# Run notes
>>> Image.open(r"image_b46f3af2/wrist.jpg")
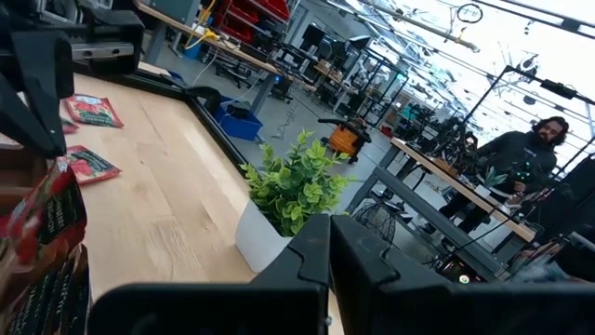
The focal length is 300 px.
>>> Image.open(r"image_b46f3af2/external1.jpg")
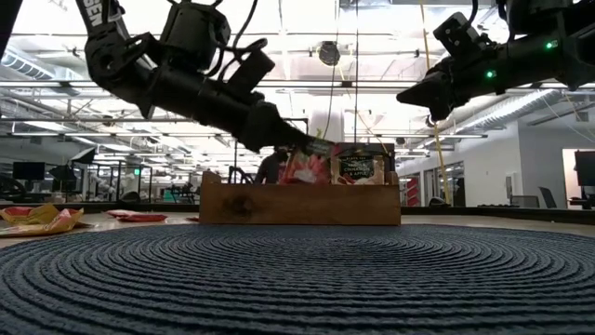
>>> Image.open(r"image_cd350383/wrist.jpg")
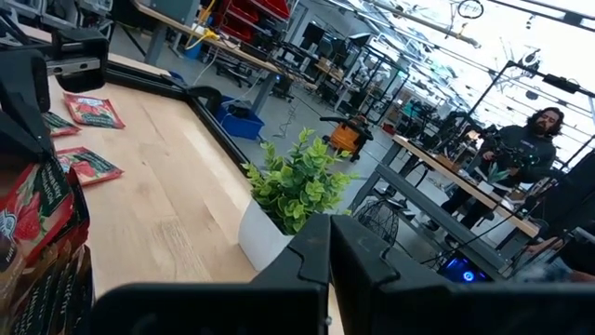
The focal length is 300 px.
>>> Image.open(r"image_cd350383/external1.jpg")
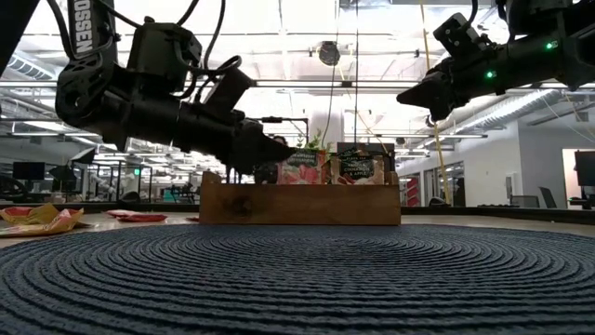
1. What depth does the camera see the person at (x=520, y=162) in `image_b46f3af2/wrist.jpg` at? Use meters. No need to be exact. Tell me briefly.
Its depth is about 2.2 metres.
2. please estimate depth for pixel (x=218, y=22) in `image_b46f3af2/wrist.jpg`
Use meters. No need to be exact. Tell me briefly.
Approximately 3.5 metres.
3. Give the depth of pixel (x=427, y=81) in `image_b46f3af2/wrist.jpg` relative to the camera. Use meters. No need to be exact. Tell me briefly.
Pixel (x=427, y=81) in `image_b46f3af2/wrist.jpg` sits about 4.3 metres away.
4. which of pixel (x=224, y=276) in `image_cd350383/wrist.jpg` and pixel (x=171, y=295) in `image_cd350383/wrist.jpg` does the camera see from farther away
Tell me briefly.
Looks like pixel (x=224, y=276) in `image_cd350383/wrist.jpg`.
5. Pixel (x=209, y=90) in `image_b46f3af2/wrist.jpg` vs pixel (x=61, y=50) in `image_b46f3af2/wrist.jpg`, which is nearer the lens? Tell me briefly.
That would be pixel (x=61, y=50) in `image_b46f3af2/wrist.jpg`.
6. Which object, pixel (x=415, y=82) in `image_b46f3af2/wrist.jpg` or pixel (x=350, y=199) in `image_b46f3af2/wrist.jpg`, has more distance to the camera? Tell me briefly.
The farther one is pixel (x=415, y=82) in `image_b46f3af2/wrist.jpg`.
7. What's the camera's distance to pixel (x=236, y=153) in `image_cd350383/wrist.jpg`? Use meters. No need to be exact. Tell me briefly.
Close to 0.5 metres.
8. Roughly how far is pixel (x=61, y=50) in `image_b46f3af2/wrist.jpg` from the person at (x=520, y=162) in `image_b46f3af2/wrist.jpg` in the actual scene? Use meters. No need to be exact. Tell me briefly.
Roughly 2.7 metres in a straight line.
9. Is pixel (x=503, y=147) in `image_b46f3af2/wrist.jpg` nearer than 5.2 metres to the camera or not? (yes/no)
yes
